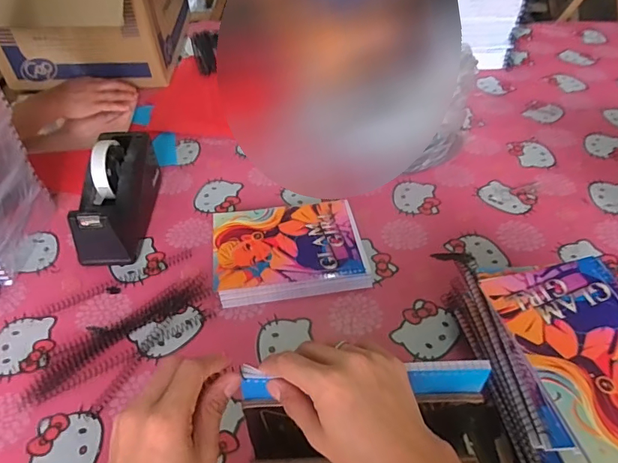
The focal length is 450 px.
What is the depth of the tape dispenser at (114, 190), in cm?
65.1
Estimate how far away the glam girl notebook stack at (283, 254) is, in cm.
62.8
